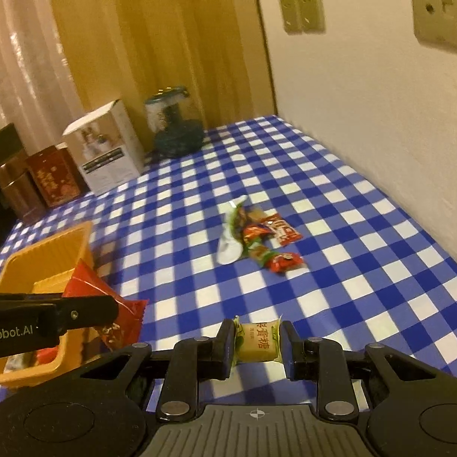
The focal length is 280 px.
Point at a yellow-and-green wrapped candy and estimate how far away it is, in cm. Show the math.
Position in the image: (258, 342)
Endpoints: (256, 323), (257, 362)
Apparent span = sqrt((257 - 256)^2 + (362 - 323)^2) = 39 px
True span: about 2.0 cm
Distance from the camera = focal length * true span / apparent span = 280 * 2.0 / 39 = 14.4 cm
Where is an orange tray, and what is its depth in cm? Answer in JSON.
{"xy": [47, 252], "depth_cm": 39.2}
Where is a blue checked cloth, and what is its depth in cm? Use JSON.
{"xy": [370, 263], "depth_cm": 31.6}
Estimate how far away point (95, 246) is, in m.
0.45
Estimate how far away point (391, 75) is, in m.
0.27
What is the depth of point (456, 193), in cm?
25.8
